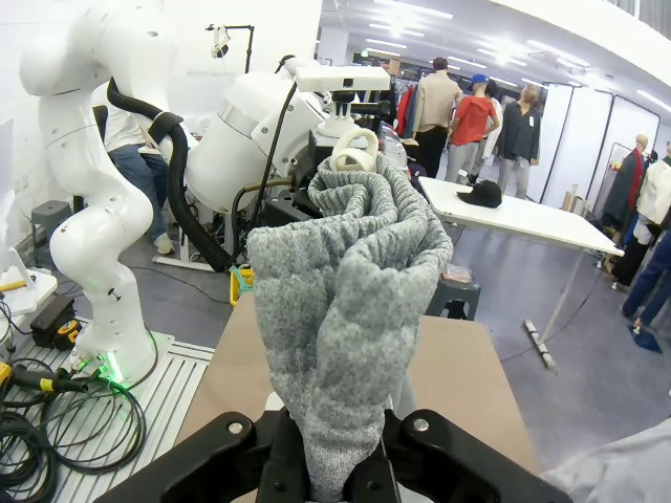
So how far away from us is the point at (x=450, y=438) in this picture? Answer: 8.8 cm
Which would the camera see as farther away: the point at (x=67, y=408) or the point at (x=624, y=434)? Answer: the point at (x=624, y=434)
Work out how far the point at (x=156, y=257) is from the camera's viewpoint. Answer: 256.9 cm
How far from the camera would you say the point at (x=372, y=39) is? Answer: 559.1 cm
